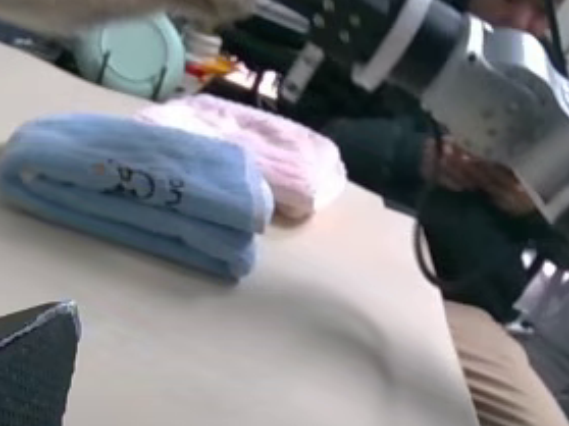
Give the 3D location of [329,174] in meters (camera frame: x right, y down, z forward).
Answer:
(0.037, -0.031, 0.668)

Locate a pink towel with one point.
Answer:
(253, 145)

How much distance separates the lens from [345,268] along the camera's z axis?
0.57 meters

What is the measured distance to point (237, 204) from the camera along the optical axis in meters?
0.47

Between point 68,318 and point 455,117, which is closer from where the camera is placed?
point 68,318

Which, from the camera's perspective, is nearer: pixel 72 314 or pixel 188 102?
pixel 72 314

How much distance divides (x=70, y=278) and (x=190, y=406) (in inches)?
4.22

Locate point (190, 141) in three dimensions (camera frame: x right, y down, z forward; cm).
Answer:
(-6.1, -4.6, 52.6)

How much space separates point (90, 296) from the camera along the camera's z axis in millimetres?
392

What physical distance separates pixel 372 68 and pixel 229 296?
146 mm

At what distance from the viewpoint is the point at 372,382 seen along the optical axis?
0.42 m

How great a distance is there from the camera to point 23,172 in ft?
1.50

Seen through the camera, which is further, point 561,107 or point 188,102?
point 188,102

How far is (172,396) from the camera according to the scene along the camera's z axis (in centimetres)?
33.6

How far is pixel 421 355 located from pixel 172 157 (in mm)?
196

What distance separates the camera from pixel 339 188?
678mm

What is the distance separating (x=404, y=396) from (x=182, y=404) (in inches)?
5.23

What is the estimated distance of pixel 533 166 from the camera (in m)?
0.43
